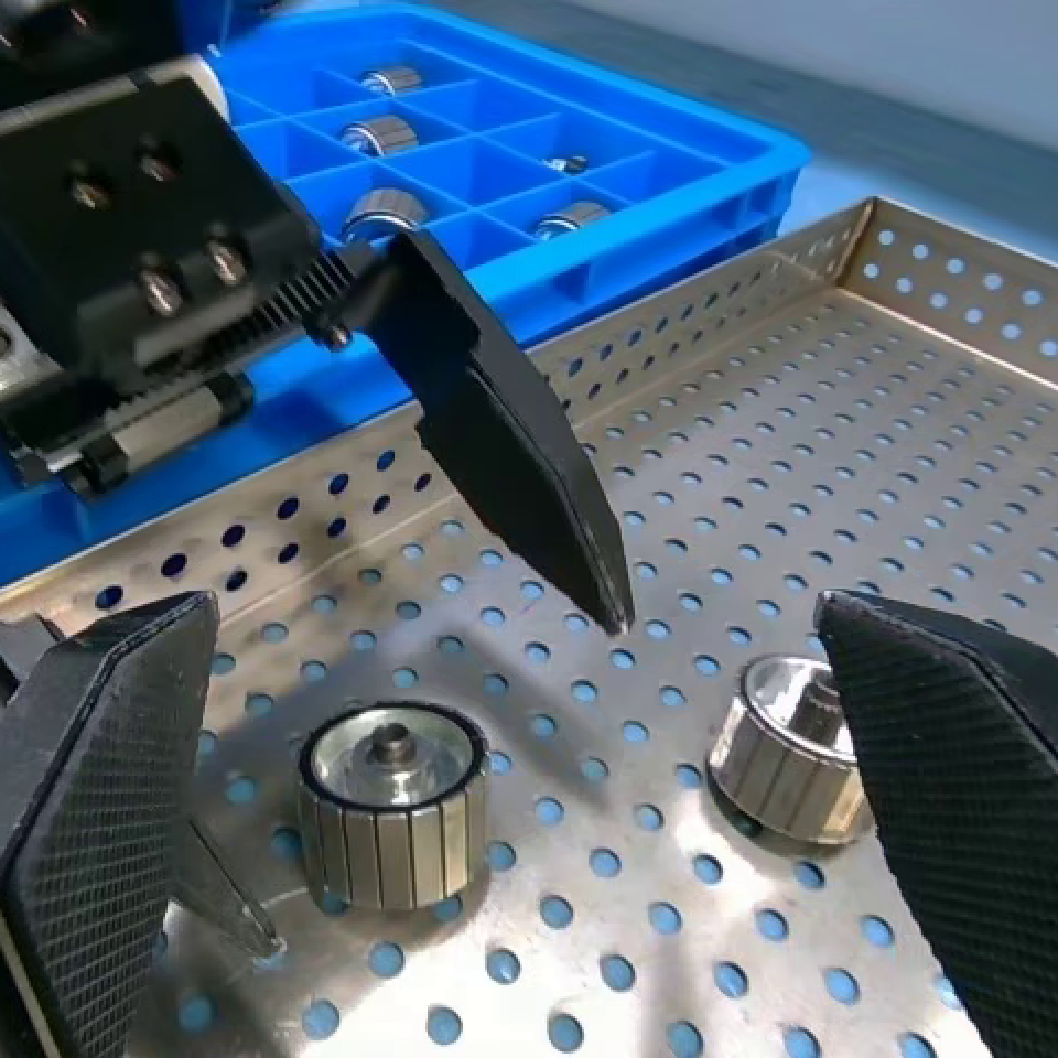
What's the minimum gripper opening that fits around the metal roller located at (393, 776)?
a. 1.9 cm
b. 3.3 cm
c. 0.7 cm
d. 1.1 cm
b

